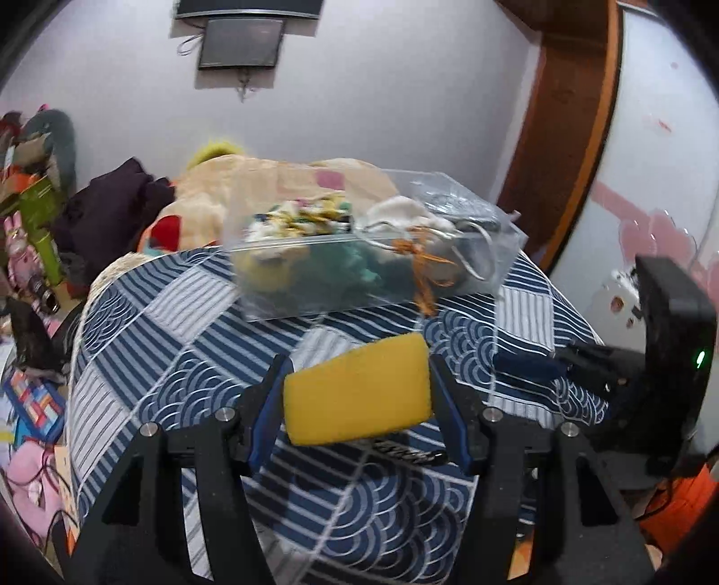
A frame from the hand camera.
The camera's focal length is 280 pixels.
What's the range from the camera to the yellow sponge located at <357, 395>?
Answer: The depth is 10cm.
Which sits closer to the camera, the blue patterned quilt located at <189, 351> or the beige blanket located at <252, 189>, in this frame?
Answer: The blue patterned quilt is the nearer one.
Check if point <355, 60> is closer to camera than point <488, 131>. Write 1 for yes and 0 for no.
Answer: 1
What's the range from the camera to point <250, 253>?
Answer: Roughly 16cm.
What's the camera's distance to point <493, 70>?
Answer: It's roughly 134cm from the lens.
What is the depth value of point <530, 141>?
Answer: I'd estimate 163cm.
